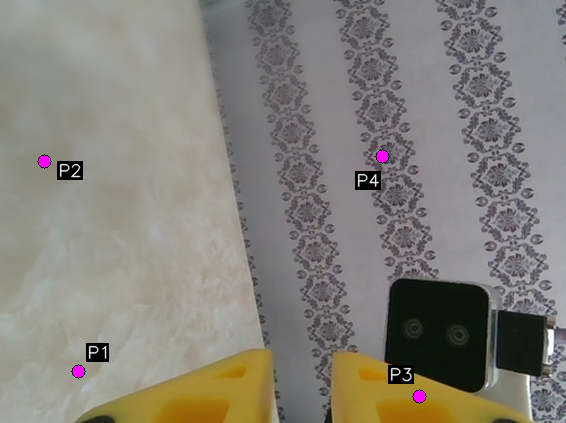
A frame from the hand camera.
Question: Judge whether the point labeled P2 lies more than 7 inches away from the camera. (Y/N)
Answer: Y

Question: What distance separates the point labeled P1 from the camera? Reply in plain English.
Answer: The camera is 12.8 inches from the point labeled P1.

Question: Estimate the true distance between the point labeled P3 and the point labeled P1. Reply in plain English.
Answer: I'd say 12.5 inches.

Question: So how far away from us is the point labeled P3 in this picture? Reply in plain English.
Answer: About 2.8 inches.

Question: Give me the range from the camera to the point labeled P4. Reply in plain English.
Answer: It's about 24.4 inches away.

